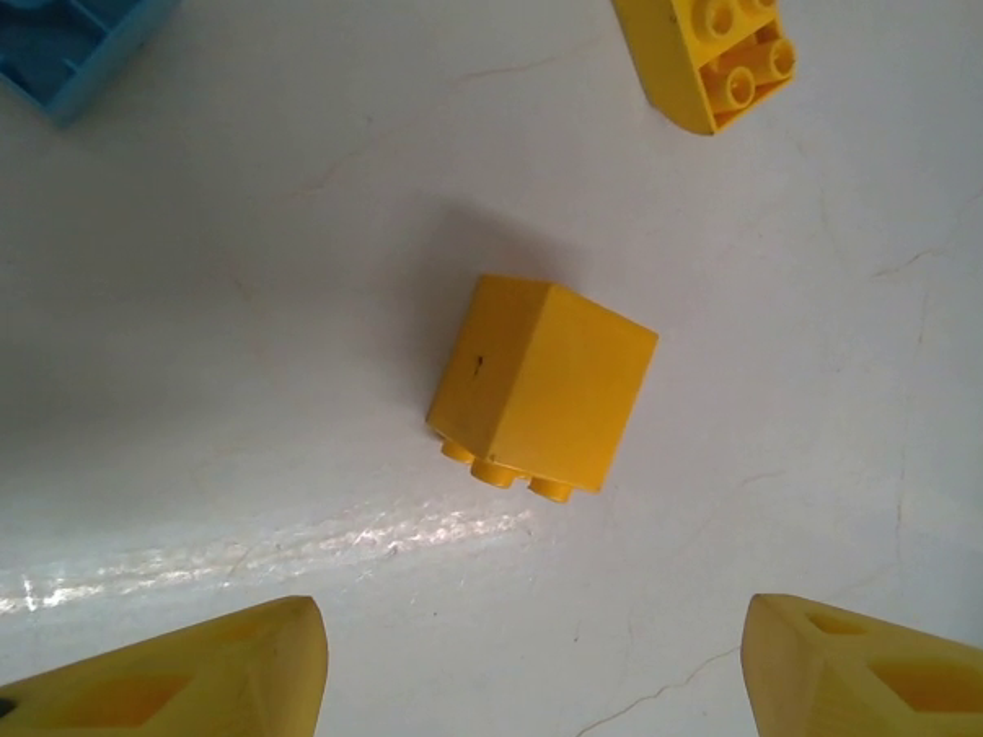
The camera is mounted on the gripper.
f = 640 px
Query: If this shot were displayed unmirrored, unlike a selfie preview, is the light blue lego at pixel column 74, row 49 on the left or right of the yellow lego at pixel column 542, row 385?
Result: left
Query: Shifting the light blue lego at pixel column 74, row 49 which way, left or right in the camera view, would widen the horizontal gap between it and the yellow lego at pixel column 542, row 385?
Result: left
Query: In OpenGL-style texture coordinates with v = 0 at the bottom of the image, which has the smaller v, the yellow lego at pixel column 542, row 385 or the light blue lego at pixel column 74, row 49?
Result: the yellow lego
